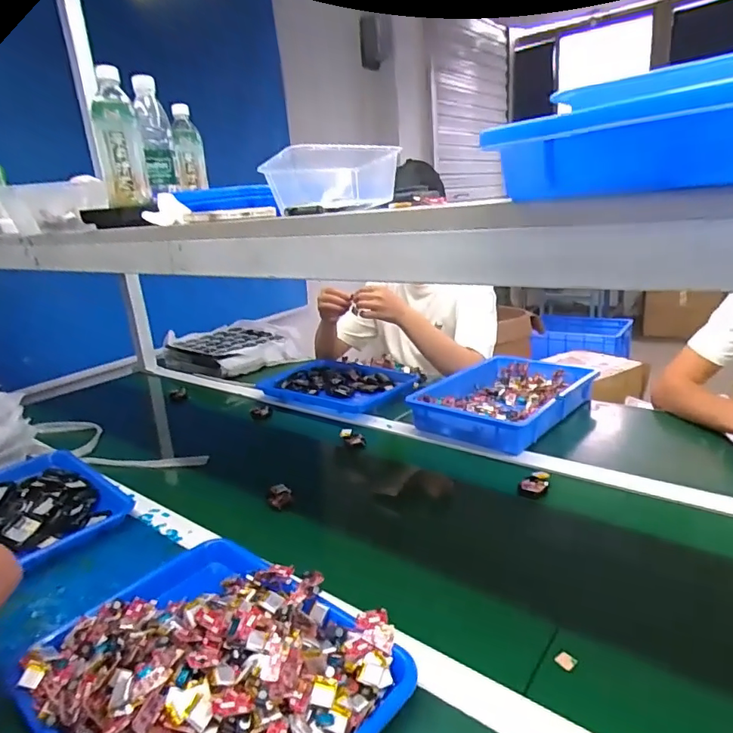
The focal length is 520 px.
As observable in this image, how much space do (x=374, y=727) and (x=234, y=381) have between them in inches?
40.54

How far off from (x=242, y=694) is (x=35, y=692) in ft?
0.63

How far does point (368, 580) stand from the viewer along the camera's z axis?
66.8 cm

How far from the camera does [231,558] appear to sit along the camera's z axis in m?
0.63

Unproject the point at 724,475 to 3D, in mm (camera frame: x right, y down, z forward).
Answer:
(536, 163, 772)

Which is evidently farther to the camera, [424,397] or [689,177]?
[424,397]

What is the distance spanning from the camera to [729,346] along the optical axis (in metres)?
0.93

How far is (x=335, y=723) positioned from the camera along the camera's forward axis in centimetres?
41.1

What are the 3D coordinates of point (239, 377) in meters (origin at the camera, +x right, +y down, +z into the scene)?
(-0.327, 0.028, 1.333)

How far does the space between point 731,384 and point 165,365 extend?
84.64 inches

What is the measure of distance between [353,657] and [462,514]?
859 millimetres

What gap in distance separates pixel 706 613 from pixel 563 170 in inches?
44.19

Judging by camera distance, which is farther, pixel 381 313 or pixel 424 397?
pixel 381 313

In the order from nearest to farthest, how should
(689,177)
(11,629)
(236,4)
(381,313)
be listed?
(689,177)
(11,629)
(381,313)
(236,4)

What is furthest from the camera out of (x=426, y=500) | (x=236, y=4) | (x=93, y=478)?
(x=236, y=4)

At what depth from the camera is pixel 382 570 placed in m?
0.68

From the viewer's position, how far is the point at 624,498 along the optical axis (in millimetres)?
760

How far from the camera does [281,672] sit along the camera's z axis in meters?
0.43

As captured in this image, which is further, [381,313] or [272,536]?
[381,313]

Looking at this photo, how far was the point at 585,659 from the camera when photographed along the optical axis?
0.48m

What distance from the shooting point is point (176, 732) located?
396mm

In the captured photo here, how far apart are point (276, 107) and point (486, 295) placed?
4.647 ft

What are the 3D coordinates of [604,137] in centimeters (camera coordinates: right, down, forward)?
(13.0, -12.5, 28.2)
